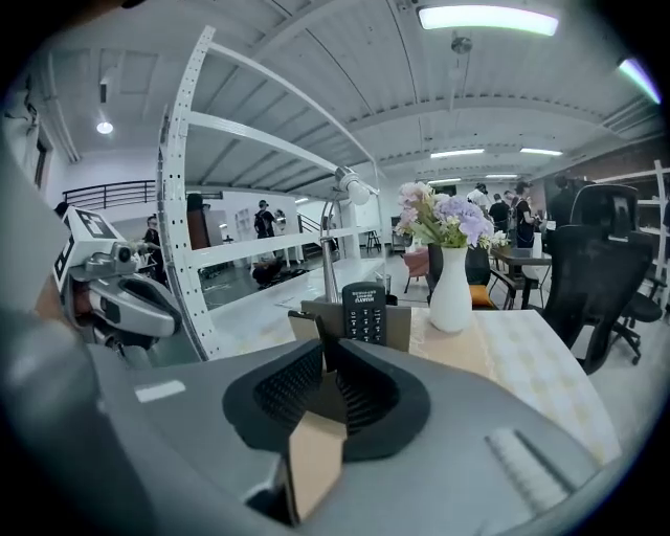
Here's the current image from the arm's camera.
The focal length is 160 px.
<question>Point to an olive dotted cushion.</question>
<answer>Olive dotted cushion not found.</answer>
<question>Report the depth value at the spot at (x=433, y=134). Measure in inches. Just the number.</question>
<answer>94.9</answer>
